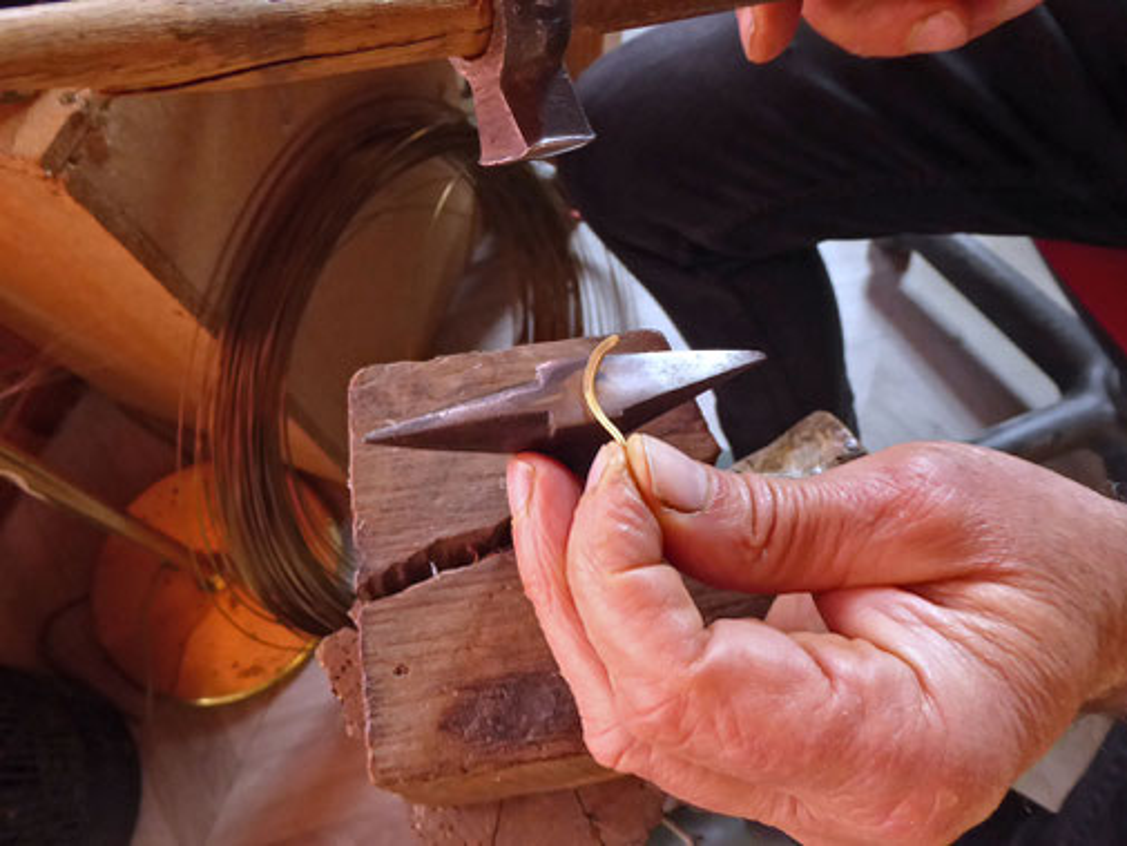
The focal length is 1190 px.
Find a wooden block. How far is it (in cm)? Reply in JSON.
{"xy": [469, 610], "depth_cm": 23.7}
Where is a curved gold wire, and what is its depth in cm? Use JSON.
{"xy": [592, 389], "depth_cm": 22.1}
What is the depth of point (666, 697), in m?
0.196
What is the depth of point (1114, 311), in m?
0.307
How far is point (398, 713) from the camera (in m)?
0.229
